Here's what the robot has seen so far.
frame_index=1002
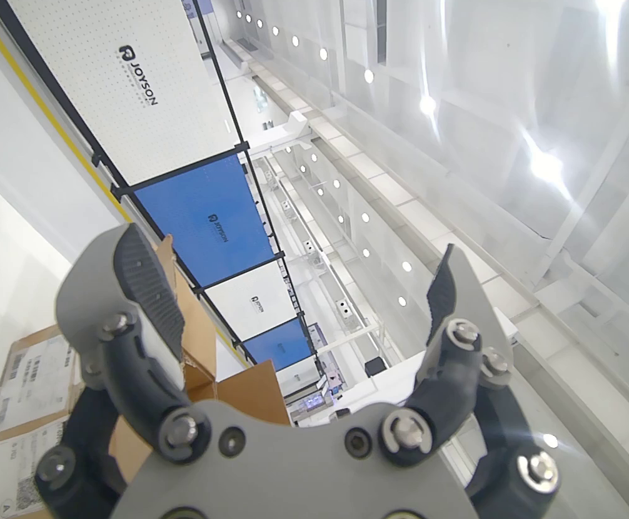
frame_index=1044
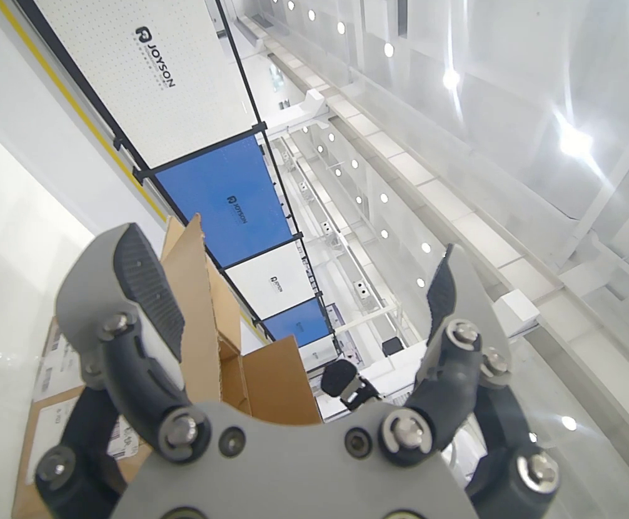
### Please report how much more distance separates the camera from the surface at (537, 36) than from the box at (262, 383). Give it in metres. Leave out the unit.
5.15

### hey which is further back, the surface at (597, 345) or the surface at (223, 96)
surface at (597, 345)

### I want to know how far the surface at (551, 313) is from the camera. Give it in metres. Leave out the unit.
7.24

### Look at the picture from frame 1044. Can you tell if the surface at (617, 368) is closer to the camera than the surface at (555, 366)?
yes

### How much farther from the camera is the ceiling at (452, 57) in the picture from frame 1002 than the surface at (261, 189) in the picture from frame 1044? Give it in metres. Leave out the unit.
4.36

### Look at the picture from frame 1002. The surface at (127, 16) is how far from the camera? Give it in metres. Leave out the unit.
1.58

